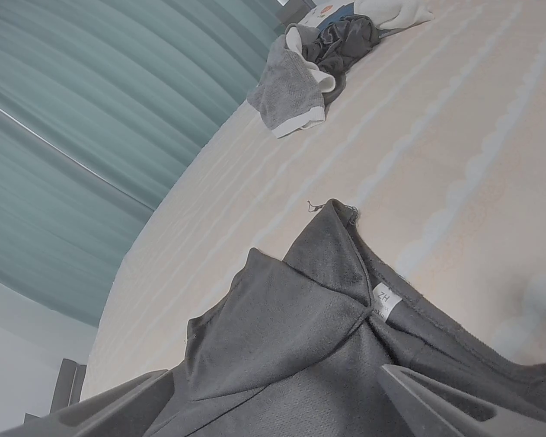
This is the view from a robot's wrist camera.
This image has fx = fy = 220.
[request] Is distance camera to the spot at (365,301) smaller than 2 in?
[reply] No.
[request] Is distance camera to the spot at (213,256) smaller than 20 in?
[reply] Yes.
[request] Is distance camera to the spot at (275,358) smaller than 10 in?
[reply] Yes.
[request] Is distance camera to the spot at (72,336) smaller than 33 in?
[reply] No.
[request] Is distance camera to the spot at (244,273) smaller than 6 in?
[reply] No.
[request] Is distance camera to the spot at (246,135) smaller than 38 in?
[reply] Yes.
